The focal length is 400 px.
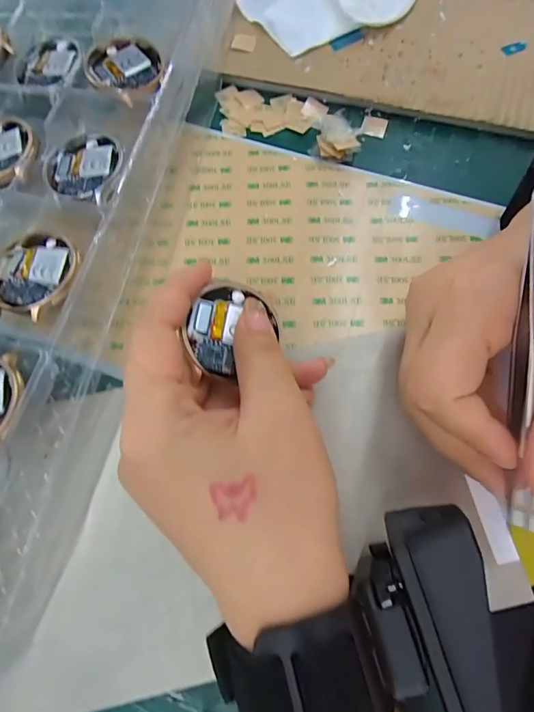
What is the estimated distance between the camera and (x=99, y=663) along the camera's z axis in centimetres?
16.6

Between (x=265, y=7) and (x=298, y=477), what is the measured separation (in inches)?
12.34

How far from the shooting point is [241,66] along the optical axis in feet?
0.865

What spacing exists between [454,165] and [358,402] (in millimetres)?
162

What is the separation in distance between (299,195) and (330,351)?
0.328 ft

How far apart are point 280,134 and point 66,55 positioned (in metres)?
0.139

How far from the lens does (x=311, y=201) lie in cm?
23.6

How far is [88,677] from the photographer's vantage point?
16.4 centimetres

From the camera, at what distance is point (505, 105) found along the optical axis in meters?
0.243

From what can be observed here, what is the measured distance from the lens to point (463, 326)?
0.136 meters

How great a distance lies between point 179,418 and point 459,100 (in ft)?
0.854

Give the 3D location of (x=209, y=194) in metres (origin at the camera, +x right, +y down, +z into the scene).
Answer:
(-0.035, -0.098, 0.243)

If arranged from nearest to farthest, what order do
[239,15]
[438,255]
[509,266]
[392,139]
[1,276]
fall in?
1. [509,266]
2. [1,276]
3. [438,255]
4. [392,139]
5. [239,15]

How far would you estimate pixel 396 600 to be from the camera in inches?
5.14

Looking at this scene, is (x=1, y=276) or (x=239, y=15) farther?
(x=239, y=15)

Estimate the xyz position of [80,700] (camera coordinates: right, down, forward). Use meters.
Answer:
(-0.075, 0.139, 0.161)

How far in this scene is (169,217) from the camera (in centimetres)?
23.9

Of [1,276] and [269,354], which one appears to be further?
[1,276]

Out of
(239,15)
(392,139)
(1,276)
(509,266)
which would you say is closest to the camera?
(509,266)

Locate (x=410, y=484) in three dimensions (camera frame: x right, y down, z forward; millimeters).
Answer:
(65, 58, 181)

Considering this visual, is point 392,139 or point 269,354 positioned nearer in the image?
point 269,354

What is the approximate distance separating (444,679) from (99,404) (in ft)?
0.582

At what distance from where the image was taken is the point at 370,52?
26.3 cm
